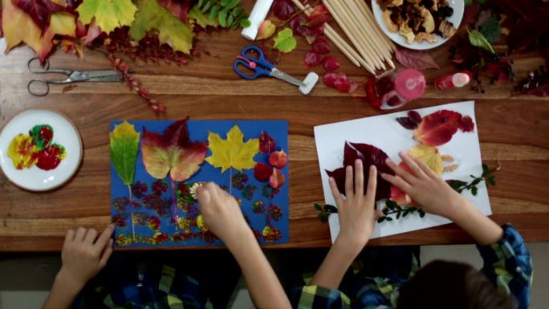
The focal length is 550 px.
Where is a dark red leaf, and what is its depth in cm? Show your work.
Location: (367, 161)
Endpoints: (343, 156), (390, 184)
Span in the image = √((390 - 343)² + (184 - 156)²) = 55 px
True span ≈ 9.5 cm
Depth = focal length × true span / span in the image = 550 × 9.5 / 55 = 95.0 cm
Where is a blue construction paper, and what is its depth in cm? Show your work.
Location: (205, 175)
Endpoints: (111, 209), (286, 165)
Span in the image = √((286 - 111)² + (209 - 165)²) = 180 px
True span ≈ 31.1 cm
Depth = focal length × true span / span in the image = 550 × 31.1 / 180 = 95.0 cm
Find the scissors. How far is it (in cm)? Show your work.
Location: (69, 77)
Endpoints: (29, 82), (123, 78)
Span in the image = √((123 - 29)² + (82 - 78)²) = 94 px
True span ≈ 16.1 cm
Depth = focal length × true span / span in the image = 550 × 16.1 / 94 = 94.2 cm
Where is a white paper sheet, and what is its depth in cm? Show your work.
Location: (392, 146)
Endpoints: (318, 152), (481, 167)
Span in the image = √((481 - 318)² + (167 - 152)²) = 164 px
True span ≈ 29.1 cm
Depth = focal length × true span / span in the image = 550 × 29.1 / 164 = 97.6 cm
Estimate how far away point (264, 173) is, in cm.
94.6
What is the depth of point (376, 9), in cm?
96.0
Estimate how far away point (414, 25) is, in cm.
96.7
